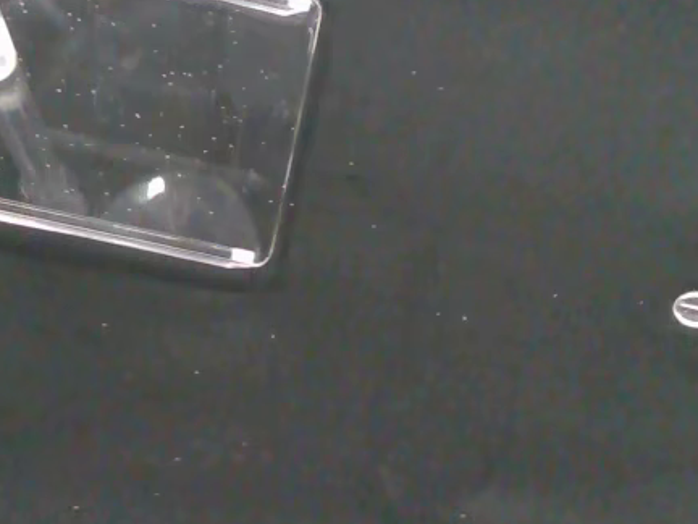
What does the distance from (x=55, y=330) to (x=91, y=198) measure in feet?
0.14

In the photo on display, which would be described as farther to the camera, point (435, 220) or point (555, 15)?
point (555, 15)

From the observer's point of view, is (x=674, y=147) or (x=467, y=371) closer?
(x=467, y=371)

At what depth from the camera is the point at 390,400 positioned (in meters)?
0.31

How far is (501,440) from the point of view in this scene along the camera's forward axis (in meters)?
0.31

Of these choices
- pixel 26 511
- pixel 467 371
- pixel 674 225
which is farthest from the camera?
pixel 674 225

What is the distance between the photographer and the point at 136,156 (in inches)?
12.17

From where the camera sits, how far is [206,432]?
11.62 inches

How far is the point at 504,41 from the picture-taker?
0.34 metres

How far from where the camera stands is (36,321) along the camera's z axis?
294 millimetres

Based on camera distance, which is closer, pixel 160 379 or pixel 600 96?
pixel 160 379

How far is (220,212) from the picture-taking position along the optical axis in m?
0.31

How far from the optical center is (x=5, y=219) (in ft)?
0.98

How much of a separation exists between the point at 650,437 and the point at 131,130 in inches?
7.48

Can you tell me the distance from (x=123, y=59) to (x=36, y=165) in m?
0.04

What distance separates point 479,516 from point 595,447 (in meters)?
0.04

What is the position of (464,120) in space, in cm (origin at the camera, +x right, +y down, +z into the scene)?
(3.9, -4.8, 33.4)

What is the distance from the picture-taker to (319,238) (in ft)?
1.03

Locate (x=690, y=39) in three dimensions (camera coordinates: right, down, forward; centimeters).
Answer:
(12.1, -7.9, 35.6)

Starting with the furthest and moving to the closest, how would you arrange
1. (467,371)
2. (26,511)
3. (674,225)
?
(674,225) → (467,371) → (26,511)

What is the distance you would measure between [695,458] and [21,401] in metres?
0.21

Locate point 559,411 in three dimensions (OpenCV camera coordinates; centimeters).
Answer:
(6.6, 4.7, 31.6)
